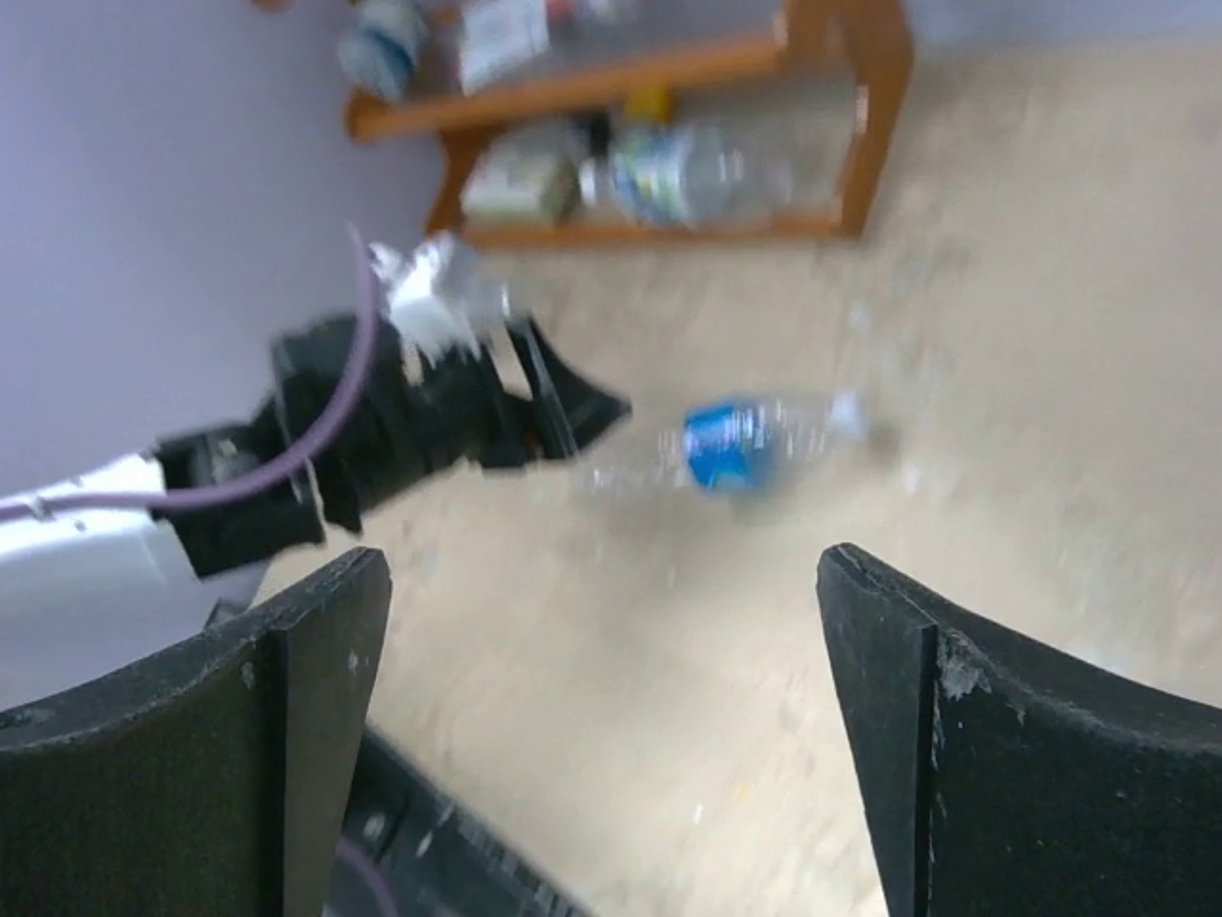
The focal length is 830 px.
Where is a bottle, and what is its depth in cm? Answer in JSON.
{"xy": [676, 176], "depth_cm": 63.7}
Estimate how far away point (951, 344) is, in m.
0.555
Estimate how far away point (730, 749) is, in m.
0.542
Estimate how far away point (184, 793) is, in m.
0.078
